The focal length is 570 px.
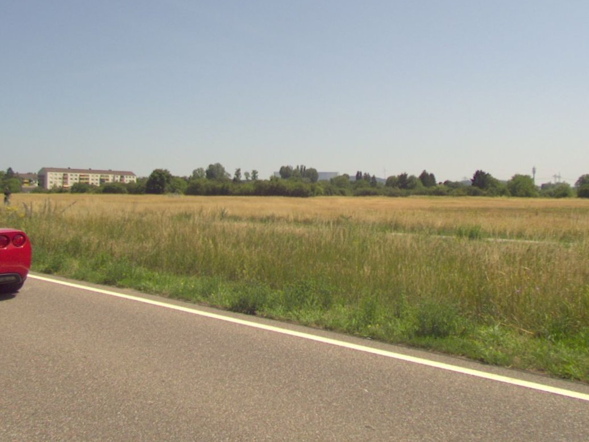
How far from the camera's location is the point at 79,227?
14.0 metres

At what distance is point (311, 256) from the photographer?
8946mm

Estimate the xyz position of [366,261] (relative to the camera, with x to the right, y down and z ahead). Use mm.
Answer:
(1131, 609, 9021)

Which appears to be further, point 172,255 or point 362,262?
point 172,255

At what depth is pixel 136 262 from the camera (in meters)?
10.6

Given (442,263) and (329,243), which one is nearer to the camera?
(442,263)

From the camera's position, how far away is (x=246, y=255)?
891cm

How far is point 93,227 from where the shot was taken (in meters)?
14.1

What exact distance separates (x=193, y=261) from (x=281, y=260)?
6.16 feet

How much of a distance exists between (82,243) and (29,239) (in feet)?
19.0

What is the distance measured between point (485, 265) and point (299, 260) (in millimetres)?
2713

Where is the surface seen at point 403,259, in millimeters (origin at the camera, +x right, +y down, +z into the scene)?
(1532, 525, 8120)

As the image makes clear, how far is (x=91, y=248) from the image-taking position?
13547 mm

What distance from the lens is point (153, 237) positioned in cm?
1161

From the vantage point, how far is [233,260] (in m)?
9.11

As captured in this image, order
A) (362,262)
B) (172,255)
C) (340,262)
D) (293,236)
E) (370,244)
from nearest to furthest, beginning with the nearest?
(362,262) → (340,262) → (172,255) → (370,244) → (293,236)

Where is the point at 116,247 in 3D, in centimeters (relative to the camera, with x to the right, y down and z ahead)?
(-353, 51, 1127)

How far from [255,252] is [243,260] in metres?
0.26

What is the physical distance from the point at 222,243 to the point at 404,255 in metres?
3.41

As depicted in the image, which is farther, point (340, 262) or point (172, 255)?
point (172, 255)

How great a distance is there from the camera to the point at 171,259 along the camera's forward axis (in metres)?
9.93

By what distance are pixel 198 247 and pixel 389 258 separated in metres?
3.27

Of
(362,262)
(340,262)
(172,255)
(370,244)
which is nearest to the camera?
(362,262)
